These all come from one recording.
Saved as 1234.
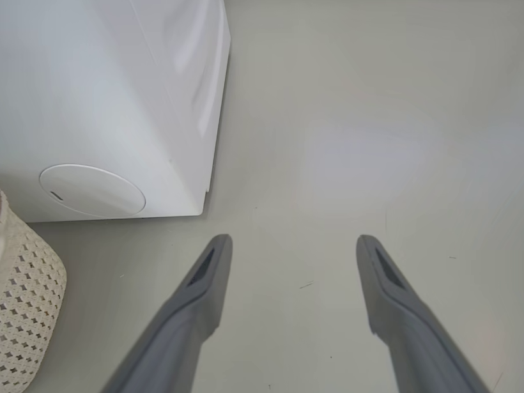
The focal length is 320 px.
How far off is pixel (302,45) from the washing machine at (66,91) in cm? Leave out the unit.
49.6

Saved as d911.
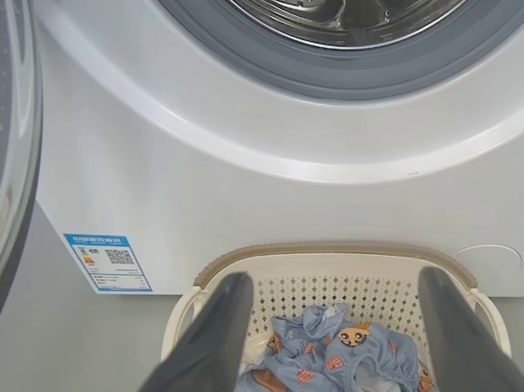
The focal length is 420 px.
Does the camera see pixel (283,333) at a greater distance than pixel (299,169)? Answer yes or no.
yes

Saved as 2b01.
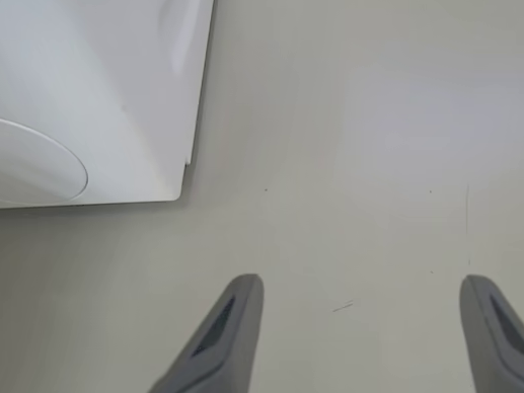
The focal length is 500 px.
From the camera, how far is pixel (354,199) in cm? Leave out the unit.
41.1

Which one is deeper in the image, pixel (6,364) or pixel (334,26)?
pixel (334,26)

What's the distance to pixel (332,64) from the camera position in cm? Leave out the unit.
50.0

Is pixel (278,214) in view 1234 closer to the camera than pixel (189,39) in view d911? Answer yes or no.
no

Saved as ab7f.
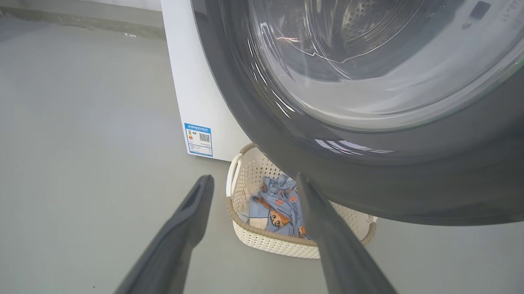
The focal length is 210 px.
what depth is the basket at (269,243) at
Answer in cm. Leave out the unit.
37.7

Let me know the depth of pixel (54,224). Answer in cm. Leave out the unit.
42.8

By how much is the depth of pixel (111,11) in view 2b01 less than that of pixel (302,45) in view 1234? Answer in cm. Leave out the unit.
32.9

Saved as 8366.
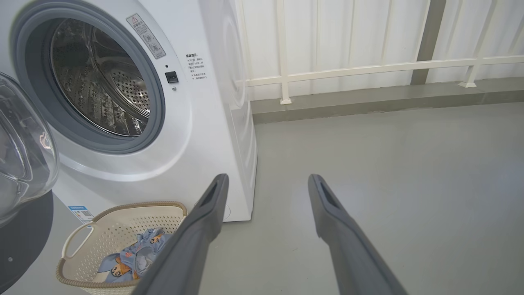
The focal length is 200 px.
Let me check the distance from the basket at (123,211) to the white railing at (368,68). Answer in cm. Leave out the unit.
130.1

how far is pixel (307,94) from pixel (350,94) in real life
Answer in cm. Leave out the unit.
26.3

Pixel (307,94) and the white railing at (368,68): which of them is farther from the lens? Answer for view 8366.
pixel (307,94)

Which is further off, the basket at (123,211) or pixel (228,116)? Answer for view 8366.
basket at (123,211)

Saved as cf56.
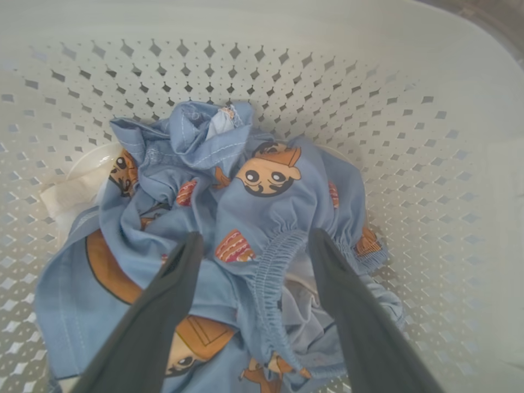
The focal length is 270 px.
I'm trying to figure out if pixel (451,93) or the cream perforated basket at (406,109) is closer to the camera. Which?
pixel (451,93)

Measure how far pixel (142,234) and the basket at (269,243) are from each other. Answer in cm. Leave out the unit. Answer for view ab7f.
27.5

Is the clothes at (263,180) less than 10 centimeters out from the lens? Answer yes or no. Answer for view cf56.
no

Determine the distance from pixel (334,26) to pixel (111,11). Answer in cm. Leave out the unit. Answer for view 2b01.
29.4

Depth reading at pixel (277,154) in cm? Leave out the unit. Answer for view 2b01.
44.8

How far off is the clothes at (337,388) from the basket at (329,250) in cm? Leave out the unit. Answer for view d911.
13.9

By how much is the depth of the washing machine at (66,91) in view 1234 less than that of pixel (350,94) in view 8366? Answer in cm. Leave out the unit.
102.6

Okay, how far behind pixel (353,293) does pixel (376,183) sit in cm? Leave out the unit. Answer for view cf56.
12.6

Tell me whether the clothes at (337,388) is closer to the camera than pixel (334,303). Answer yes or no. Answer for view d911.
yes

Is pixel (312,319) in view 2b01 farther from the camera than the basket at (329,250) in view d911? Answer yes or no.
no

